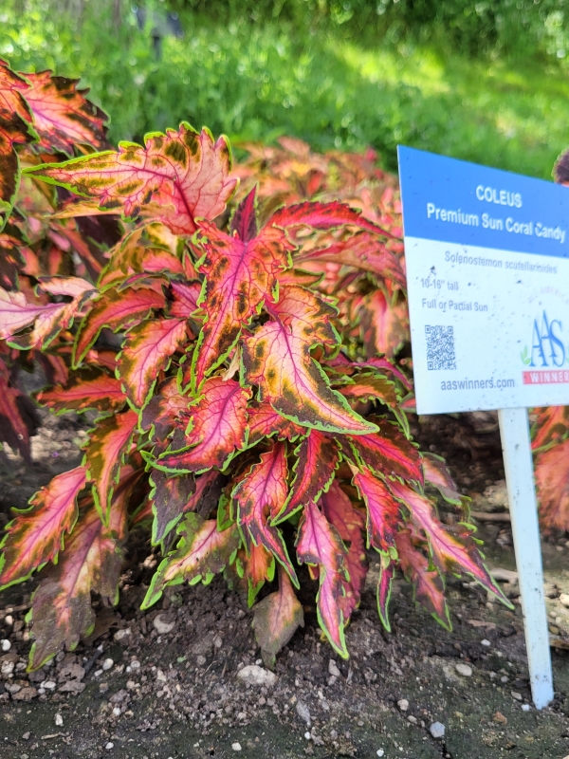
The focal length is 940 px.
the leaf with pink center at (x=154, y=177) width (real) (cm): 5
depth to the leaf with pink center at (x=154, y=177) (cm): 49
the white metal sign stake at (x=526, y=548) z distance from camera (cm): 56
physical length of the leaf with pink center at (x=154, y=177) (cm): 11
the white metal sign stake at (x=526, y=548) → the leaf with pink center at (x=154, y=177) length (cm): 31
